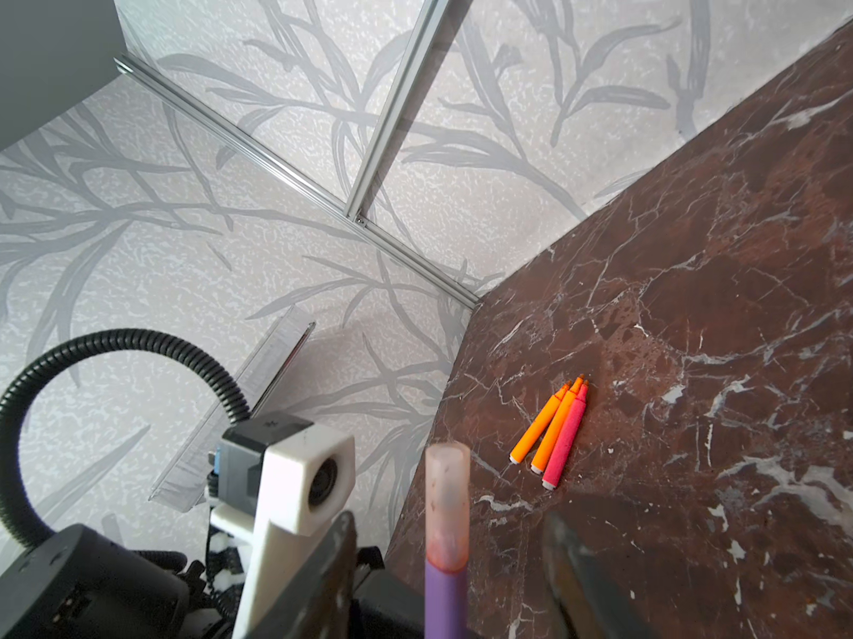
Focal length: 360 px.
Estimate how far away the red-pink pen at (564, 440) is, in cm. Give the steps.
Real size ≈ 11.8 cm
Opposite edges: (547, 489), (585, 385)
Size in the image = √((585 − 547)² + (489 − 385)²) = 111 px
Depth = focal length × real size / size in the image = 360 × 11.8 / 111 = 38.3 cm
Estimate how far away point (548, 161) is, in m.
0.645
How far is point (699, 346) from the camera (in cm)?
33.2
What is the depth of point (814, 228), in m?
0.296
